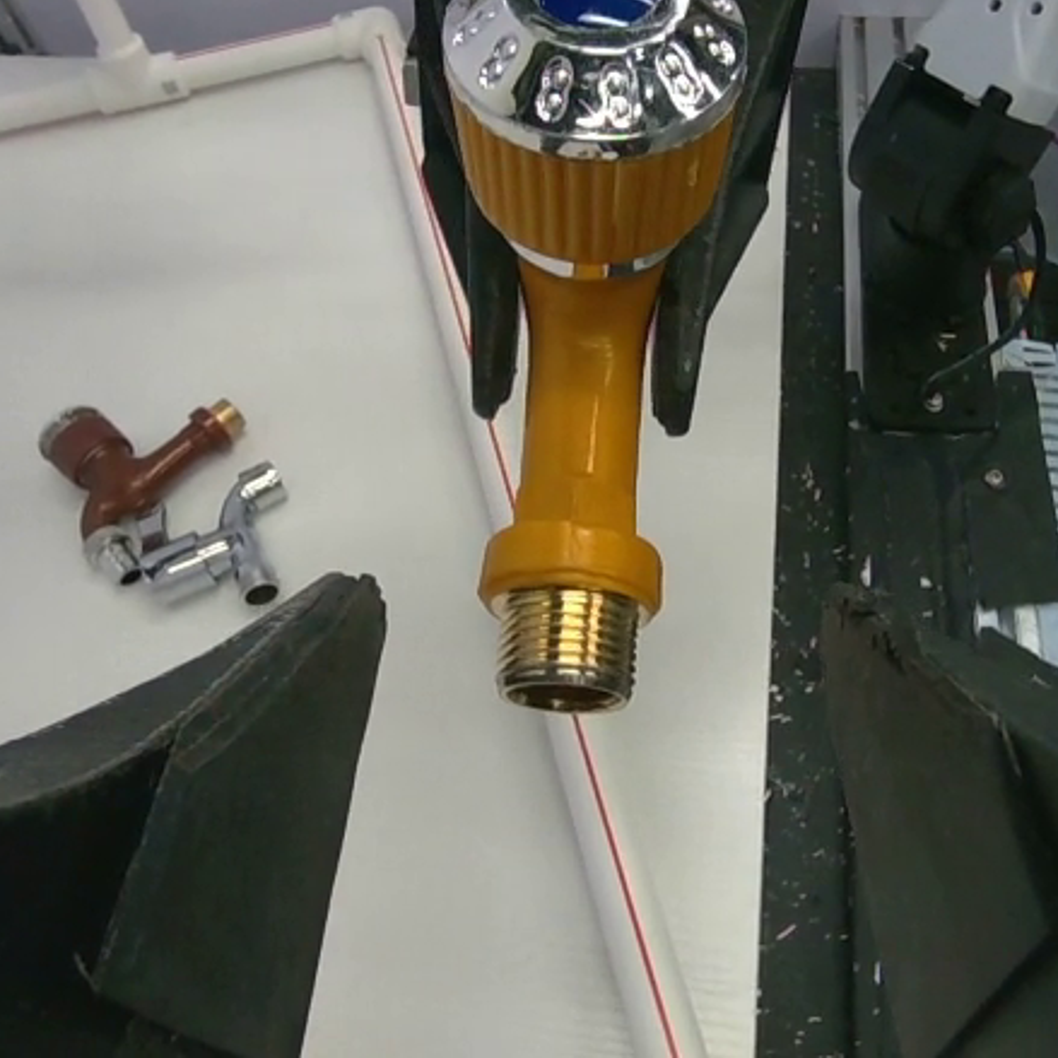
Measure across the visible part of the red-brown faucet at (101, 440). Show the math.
Actual size ≈ 7.1 cm
Endpoints: (64, 414), (168, 488)
Size in the image = √((168 − 64)² + (488 − 414)²) = 128 px
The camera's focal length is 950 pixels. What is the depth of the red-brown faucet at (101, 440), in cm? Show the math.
Depth = focal length × actual size / size in the image = 950 × 7.1 / 128 = 52.7 cm
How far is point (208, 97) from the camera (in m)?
0.735
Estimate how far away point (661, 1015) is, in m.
0.354
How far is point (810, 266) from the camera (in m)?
0.601
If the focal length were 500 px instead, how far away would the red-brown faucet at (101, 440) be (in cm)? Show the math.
Depth = focal length × actual size / size in the image = 500 × 7.1 / 128 = 27.7 cm
